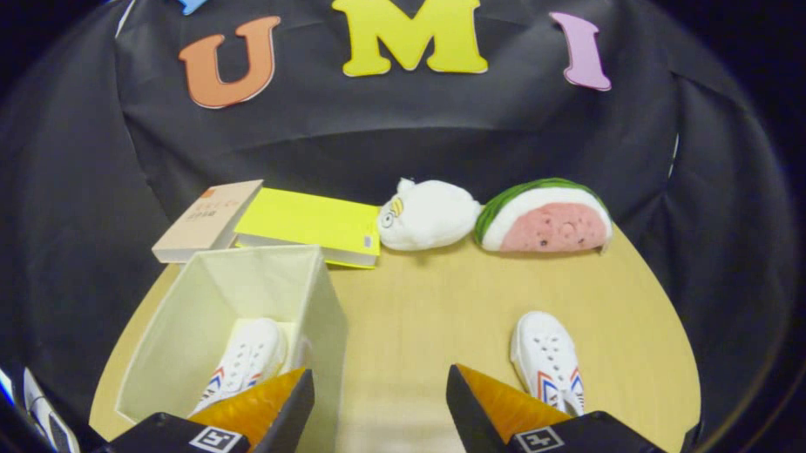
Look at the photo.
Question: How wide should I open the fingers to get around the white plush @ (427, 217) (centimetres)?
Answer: Approximately 18.2 centimetres

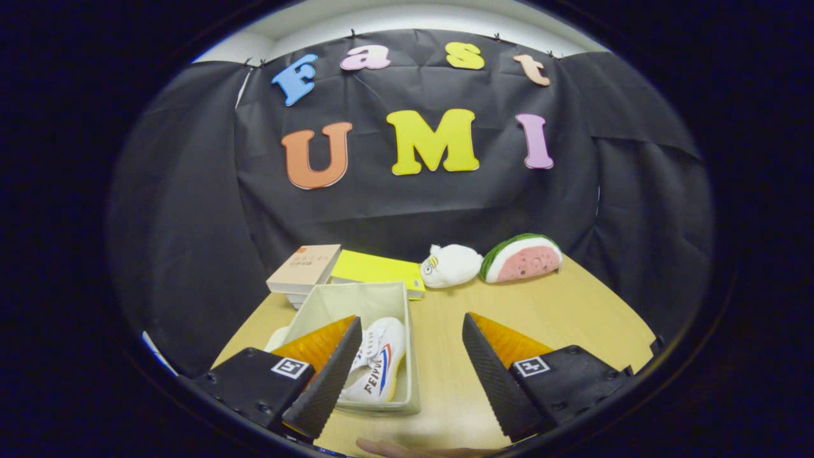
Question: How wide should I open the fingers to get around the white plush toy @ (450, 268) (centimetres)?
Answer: Approximately 17.8 centimetres

